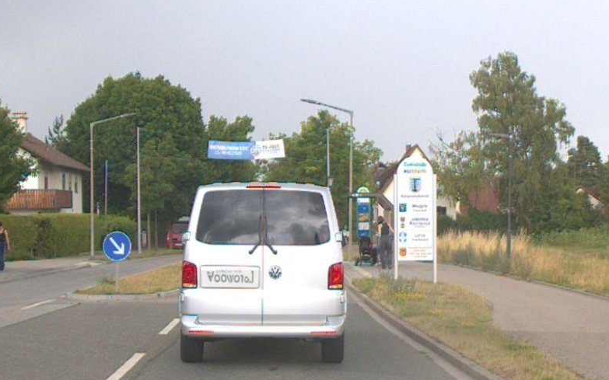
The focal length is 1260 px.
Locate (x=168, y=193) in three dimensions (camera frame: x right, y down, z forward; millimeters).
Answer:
(-8228, 249, 75979)

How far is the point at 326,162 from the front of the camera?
75.9 m

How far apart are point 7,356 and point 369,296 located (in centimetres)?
1235

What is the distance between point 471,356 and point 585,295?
14155 millimetres

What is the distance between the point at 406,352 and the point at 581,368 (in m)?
2.78

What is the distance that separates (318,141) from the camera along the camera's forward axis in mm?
76738

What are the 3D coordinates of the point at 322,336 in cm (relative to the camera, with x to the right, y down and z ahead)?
(19, 148, 1326)

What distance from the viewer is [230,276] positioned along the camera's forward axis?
43.7 ft

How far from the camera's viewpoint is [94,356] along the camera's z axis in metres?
14.8

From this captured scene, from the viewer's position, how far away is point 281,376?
12884mm

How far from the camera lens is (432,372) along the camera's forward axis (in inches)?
526

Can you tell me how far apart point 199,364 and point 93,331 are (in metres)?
4.63

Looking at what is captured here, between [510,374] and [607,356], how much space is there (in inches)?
106

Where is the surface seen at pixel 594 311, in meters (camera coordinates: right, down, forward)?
(5.18, 2.07, 22.30)

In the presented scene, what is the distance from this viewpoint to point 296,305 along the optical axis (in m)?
13.3

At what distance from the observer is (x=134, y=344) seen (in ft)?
53.2

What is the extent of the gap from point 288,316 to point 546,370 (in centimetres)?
273

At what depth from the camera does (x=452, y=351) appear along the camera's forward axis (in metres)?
14.6
